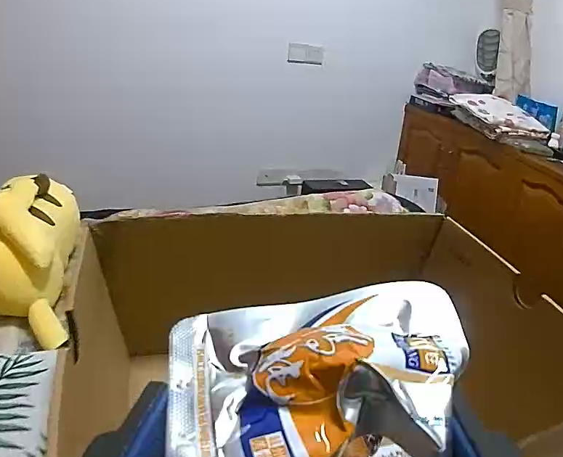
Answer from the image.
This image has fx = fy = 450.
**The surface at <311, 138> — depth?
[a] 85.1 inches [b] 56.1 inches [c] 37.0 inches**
a

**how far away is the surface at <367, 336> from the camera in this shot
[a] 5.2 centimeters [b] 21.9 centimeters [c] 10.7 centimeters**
c

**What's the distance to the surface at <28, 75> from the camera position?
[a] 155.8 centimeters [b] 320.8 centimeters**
a

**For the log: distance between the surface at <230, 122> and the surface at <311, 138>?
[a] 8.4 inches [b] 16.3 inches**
b

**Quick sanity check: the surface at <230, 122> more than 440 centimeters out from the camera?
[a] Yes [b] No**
b

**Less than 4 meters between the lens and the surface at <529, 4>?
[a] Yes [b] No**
a

